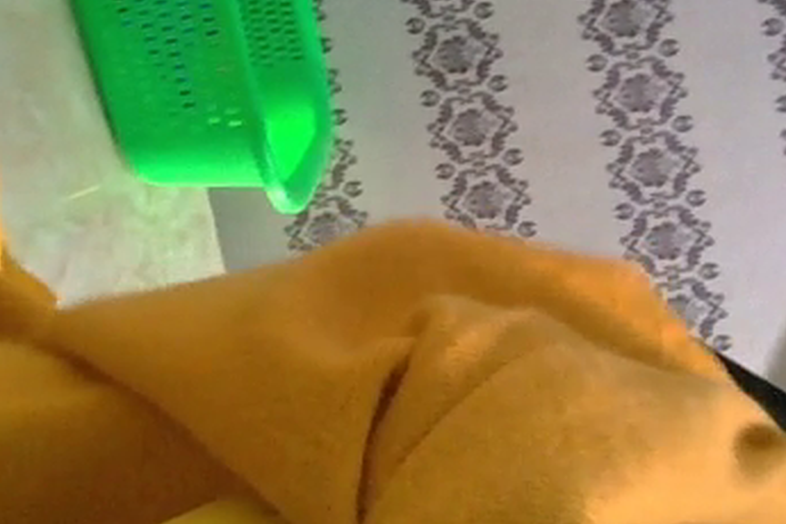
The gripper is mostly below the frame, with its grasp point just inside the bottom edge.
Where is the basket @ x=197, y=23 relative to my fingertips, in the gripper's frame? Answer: left 9.1 cm, down 6.3 cm, forward 39.8 cm
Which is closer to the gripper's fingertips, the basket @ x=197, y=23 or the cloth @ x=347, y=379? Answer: the cloth
